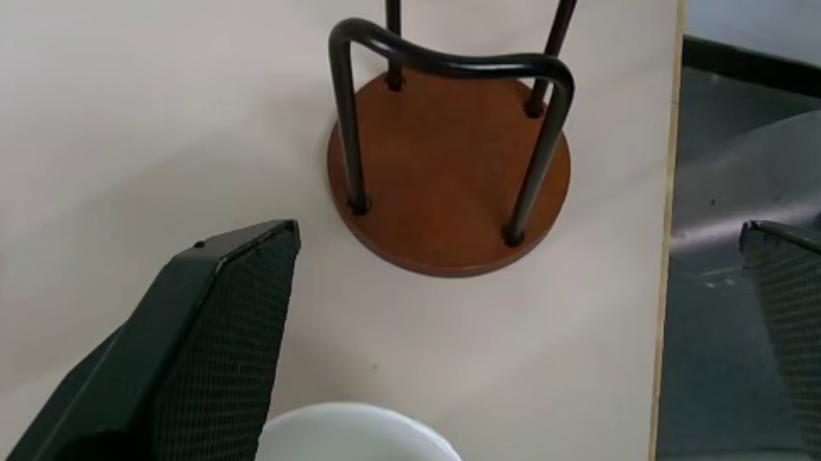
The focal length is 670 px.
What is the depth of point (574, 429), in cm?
25.2
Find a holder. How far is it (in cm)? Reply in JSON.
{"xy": [440, 158], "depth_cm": 29.0}
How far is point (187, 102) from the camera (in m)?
0.305
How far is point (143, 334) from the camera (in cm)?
6.7
